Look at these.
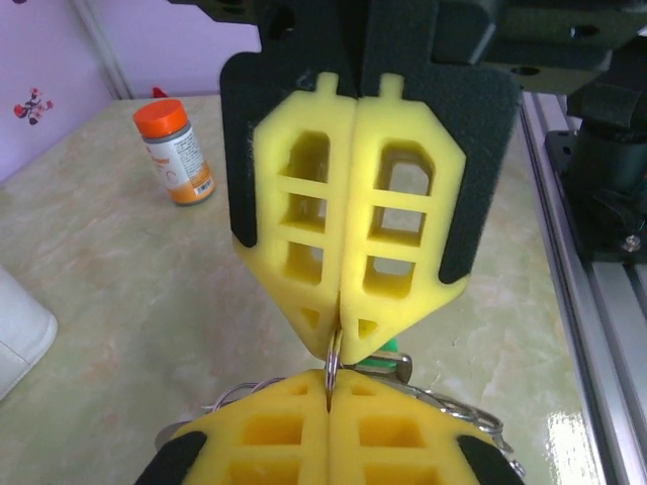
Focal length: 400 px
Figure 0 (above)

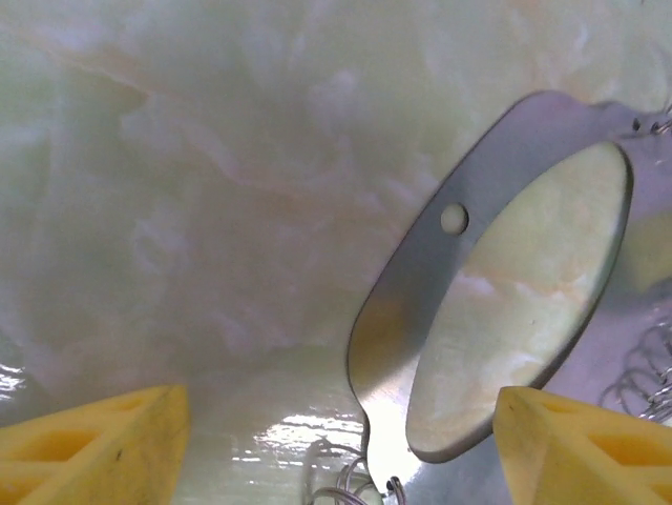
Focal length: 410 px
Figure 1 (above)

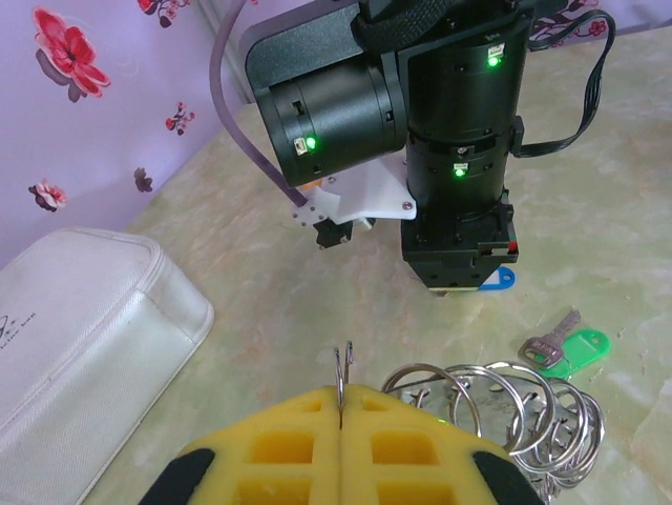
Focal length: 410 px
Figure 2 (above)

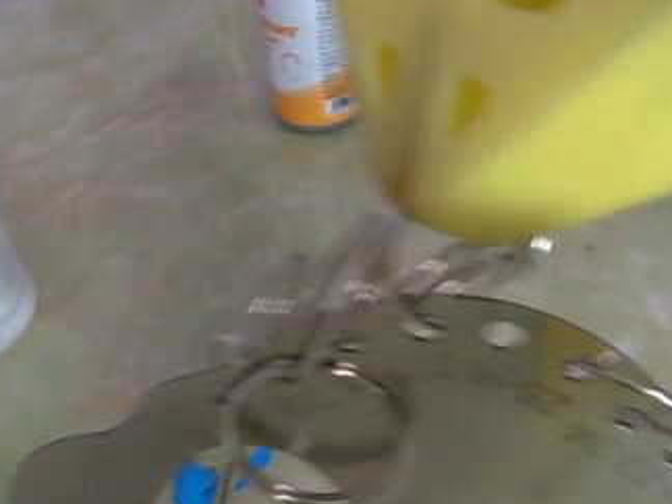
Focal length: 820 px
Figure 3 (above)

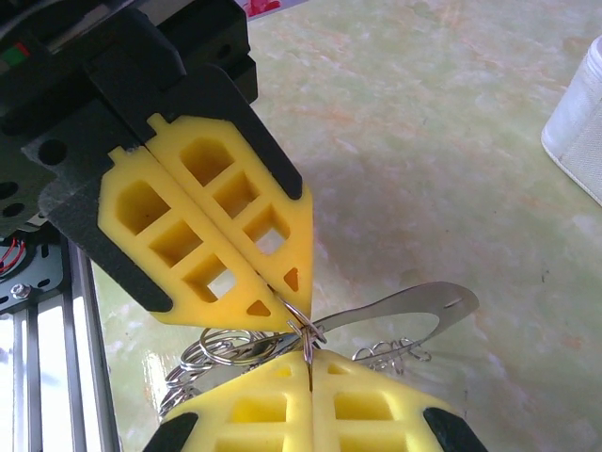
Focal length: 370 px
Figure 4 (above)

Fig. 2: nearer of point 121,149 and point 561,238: point 561,238
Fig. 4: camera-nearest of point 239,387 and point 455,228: point 239,387
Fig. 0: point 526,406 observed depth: 9.8 inches
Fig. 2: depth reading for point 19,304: 14.8 inches
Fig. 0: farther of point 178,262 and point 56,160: point 56,160
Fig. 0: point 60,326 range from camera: 14.0 inches
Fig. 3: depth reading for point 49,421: 13.0 inches
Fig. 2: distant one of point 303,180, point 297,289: point 297,289
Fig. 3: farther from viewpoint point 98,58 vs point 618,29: point 98,58
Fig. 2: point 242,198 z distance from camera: 22.3 inches
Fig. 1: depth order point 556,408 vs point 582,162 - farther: point 582,162
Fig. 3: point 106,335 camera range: 14.4 inches
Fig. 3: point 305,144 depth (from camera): 18.5 inches
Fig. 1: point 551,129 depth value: 4.9 inches
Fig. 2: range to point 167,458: 12.4 inches
